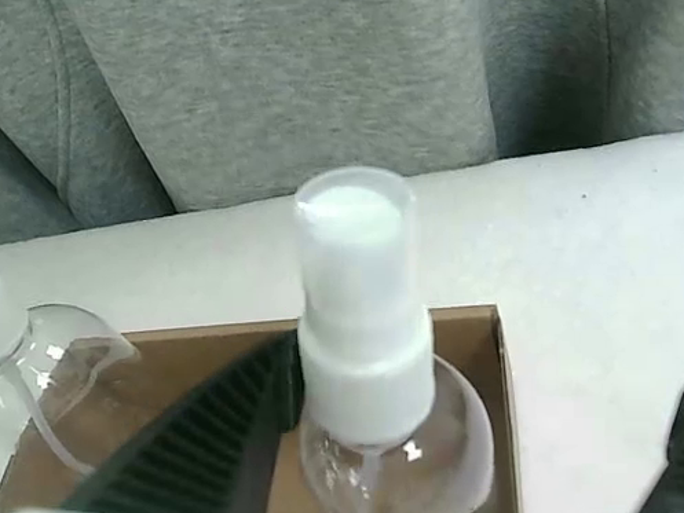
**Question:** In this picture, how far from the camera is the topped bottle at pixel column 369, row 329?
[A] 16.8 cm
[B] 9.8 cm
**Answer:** B

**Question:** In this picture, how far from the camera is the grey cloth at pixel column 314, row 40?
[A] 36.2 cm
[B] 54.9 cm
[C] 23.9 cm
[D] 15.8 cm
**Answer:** C

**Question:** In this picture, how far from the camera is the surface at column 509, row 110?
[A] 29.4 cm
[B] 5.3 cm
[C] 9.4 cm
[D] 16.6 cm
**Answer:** A

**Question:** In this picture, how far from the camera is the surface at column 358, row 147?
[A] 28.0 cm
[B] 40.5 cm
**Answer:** A

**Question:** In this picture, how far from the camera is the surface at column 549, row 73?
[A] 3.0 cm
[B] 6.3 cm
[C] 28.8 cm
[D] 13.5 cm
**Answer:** C

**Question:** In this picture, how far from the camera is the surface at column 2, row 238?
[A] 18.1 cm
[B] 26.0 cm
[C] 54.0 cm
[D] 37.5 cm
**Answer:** D

